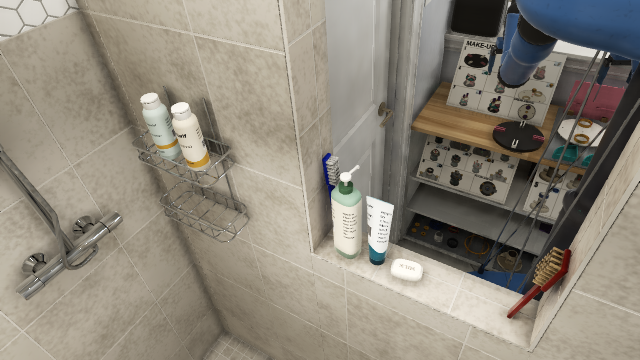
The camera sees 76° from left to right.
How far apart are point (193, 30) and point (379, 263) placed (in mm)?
712

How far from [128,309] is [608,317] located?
139.8 cm

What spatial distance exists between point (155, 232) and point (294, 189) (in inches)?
27.67

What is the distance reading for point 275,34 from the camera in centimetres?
72.3

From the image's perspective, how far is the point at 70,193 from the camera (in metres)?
1.11

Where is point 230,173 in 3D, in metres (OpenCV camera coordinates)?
(-0.240, -0.017, 1.095)

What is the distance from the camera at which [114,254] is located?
1.31 metres

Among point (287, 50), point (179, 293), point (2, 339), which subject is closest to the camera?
point (287, 50)

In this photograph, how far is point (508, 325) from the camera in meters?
0.94

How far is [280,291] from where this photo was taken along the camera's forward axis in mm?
1406

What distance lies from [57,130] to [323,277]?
80.2cm

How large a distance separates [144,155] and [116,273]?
0.40 meters

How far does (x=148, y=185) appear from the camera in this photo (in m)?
1.34

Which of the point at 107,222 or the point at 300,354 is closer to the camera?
the point at 107,222

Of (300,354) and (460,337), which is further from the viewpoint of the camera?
(300,354)

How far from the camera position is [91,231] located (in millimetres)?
1135

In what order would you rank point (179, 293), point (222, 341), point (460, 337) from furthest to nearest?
point (222, 341), point (179, 293), point (460, 337)

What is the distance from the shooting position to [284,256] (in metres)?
1.23

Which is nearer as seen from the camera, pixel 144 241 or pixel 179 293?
pixel 144 241

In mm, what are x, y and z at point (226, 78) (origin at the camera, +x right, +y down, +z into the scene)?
(-198, -215, 865)

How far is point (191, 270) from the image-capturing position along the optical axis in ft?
5.50

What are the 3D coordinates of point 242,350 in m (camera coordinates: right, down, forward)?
(-0.373, 0.822, 1.970)

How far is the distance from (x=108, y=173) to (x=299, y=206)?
60.2 centimetres
